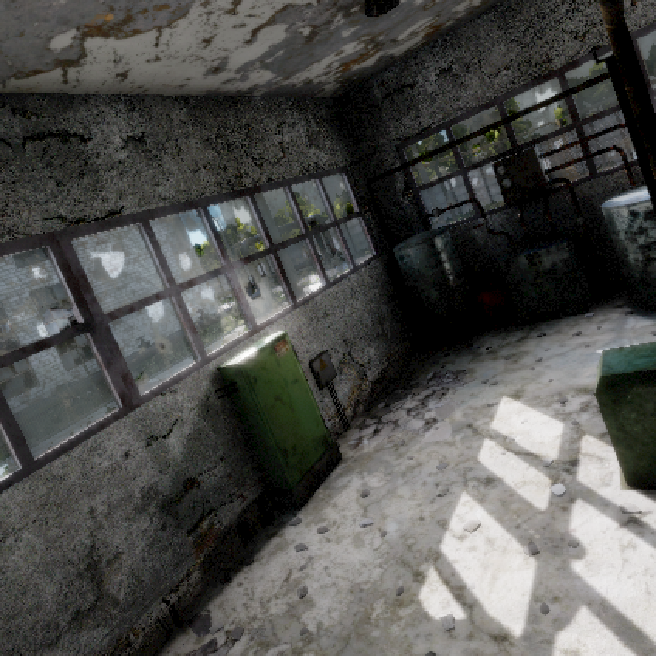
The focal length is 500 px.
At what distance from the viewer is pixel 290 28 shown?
23.9 feet

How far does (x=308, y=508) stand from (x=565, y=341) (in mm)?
5989

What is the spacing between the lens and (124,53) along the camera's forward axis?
236 inches

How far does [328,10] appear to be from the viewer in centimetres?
720

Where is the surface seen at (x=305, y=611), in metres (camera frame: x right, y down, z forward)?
(-0.27, 3.12, 5.81)

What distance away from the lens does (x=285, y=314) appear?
9328 mm

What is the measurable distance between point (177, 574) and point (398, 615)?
2926 millimetres

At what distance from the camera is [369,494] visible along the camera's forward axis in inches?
297

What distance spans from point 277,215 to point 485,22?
5173cm

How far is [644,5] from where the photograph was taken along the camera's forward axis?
30.4ft

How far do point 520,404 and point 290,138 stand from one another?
7078 millimetres

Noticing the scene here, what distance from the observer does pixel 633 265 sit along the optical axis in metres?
9.68

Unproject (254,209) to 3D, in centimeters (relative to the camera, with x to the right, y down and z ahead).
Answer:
(-142, -229, 920)

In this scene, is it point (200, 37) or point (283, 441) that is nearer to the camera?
point (200, 37)

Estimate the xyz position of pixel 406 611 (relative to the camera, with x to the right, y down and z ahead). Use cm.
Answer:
(77, 281, 528)

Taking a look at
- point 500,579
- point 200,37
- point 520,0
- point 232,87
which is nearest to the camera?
point 500,579

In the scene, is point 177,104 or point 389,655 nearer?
point 389,655

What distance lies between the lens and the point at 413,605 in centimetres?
532

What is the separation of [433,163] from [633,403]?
11060 mm

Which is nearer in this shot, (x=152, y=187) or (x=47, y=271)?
(x=152, y=187)

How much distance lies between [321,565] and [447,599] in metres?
1.79

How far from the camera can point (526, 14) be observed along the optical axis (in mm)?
10155

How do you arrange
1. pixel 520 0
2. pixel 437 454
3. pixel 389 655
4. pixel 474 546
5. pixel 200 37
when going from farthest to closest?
pixel 520 0 > pixel 437 454 > pixel 200 37 > pixel 474 546 > pixel 389 655
